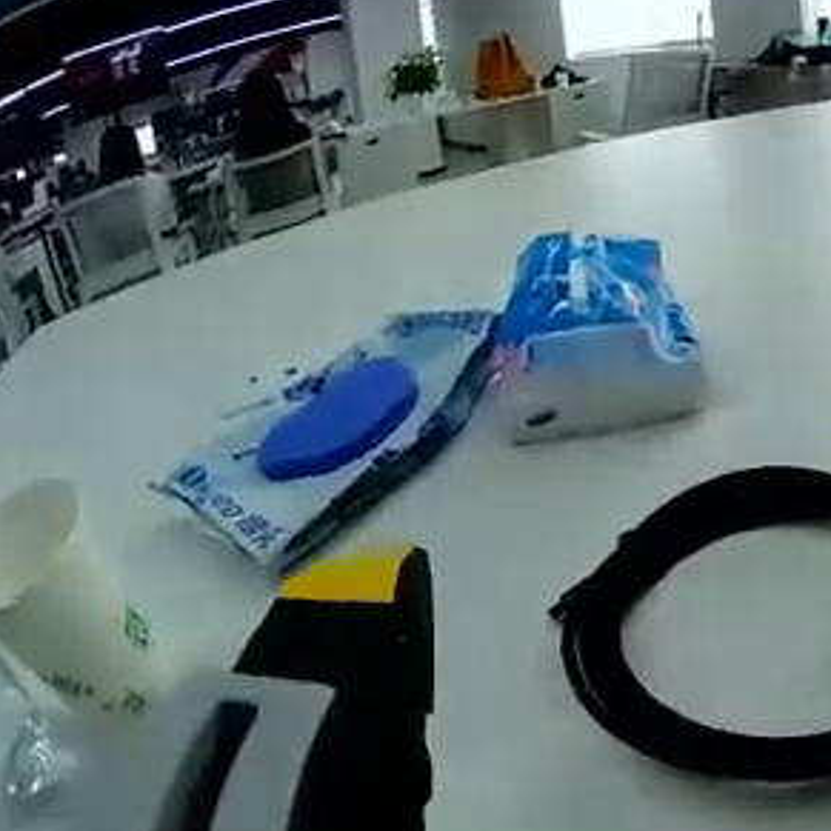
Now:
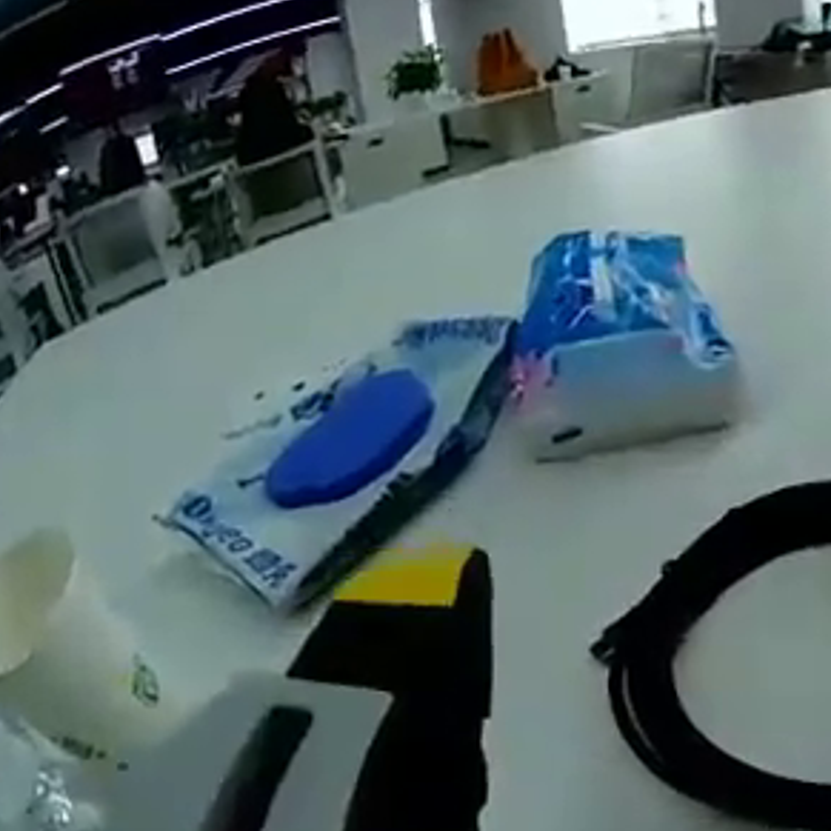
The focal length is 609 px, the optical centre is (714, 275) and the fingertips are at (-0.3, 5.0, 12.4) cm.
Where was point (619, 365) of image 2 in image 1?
[591, 356]
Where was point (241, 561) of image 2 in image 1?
[232, 524]
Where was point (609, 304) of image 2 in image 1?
[584, 299]
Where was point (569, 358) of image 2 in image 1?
[544, 347]
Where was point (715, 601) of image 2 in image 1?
[667, 572]
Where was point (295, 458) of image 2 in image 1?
[286, 434]
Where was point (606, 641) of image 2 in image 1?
[562, 604]
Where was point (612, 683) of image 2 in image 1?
[565, 645]
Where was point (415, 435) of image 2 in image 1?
[400, 416]
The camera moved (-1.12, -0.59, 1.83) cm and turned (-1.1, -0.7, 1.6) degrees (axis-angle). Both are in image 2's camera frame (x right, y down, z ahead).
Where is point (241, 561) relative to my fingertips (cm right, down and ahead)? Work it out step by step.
Same point in image 1: (232, 524)
Lens distortion: too large to triangulate
Depth ~ 16.9 cm
Right of the camera ~ -19.2 cm
Down from the camera ~ 11.6 cm
From the fingertips = (right, down, depth) - fingertips = (-19.2, 11.6, 16.9) - (-0.3, 5.0, 12.4) = (-18.9, 6.6, 4.5) cm
Between the fingers? no
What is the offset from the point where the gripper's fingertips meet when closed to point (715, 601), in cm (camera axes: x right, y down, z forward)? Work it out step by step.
Same point in image 1: (667, 572)
Lens distortion: too large to triangulate
Depth ~ 18.1 cm
Right of the camera ~ 0.0 cm
Down from the camera ~ 10.8 cm
From the fingertips = (right, down, depth) - fingertips = (0.0, 10.8, 18.1) - (-0.3, 5.0, 12.4) = (0.3, 5.8, 5.7) cm
Between the fingers? no
